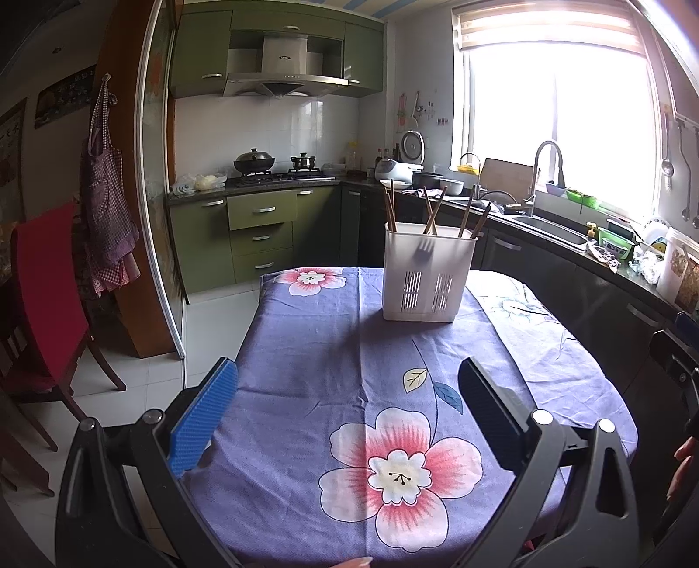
Say whether the point at (424, 102) sits closer to the lens than the point at (428, 475) does. Answer yes or no. No.
From where this photo was taken, how far away is the point at (127, 317)? Measure in inches. About 44 inches.
As seen in the photo, which lies farther from the camera: the point at (293, 385) or the point at (215, 311)? The point at (215, 311).
What distance separates the point at (430, 327) from the camera? Measure in inches. About 18 inches.
the depth at the point at (258, 476)? Measure in inches. About 8 inches.
